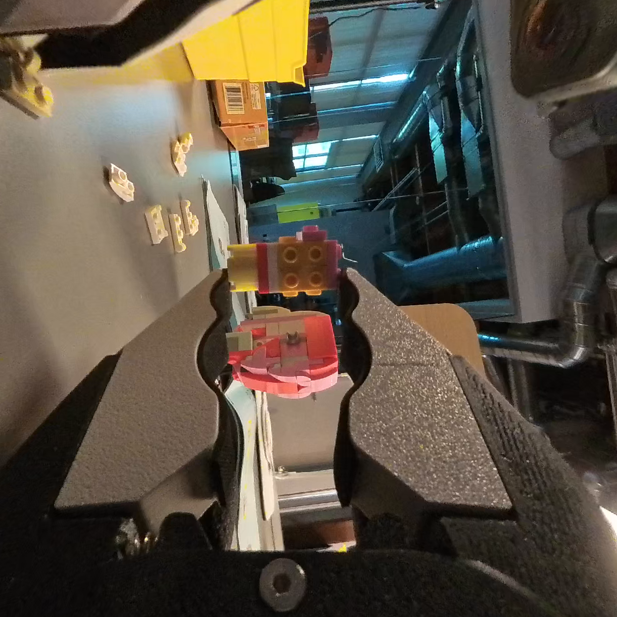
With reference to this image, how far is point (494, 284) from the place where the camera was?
433.2cm

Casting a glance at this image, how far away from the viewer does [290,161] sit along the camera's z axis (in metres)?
4.06

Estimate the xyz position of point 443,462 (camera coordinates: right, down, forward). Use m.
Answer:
(0.023, 0.027, 0.071)

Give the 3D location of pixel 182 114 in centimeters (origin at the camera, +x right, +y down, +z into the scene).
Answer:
(-9.8, -14.9, 29.9)

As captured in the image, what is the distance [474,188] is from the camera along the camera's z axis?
3.98 metres

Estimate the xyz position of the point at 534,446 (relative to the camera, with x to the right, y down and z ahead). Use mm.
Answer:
(40, 25, 75)

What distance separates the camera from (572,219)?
294.8 centimetres

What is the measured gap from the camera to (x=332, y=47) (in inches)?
184.50

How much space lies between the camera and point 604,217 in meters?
2.71

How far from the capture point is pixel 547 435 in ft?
10.73

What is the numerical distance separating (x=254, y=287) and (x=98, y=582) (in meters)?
0.09

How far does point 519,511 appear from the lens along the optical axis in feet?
0.21

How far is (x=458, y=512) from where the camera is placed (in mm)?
64
